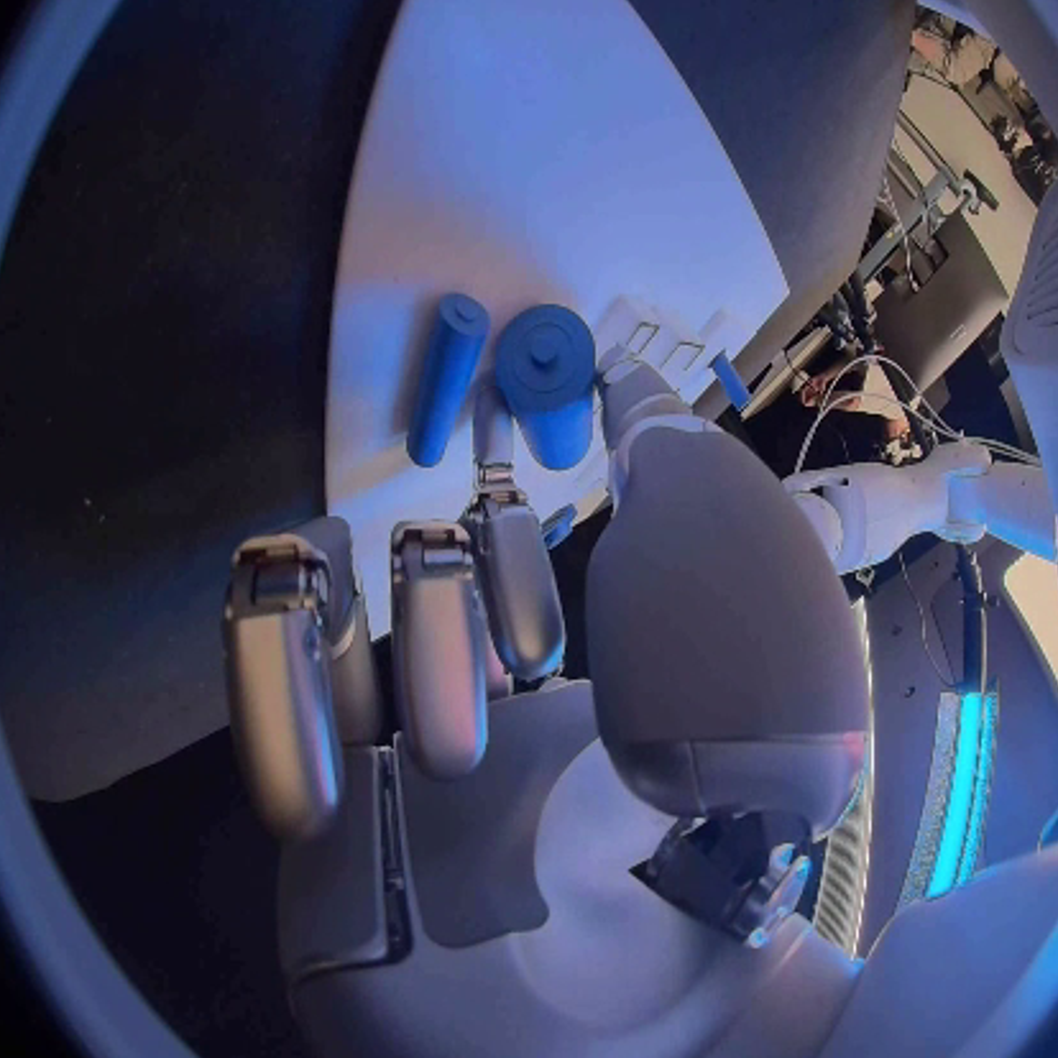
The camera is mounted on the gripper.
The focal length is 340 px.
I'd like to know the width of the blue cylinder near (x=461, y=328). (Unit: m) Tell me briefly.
In reality, the blue cylinder near (x=461, y=328) is 0.013 metres wide.
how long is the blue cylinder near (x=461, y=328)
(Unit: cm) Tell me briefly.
Measured along its longest side, the blue cylinder near (x=461, y=328) is about 4.7 centimetres.
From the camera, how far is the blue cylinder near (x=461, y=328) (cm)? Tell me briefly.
Along the camera's viewing axis, the blue cylinder near (x=461, y=328) is 7.9 centimetres out.
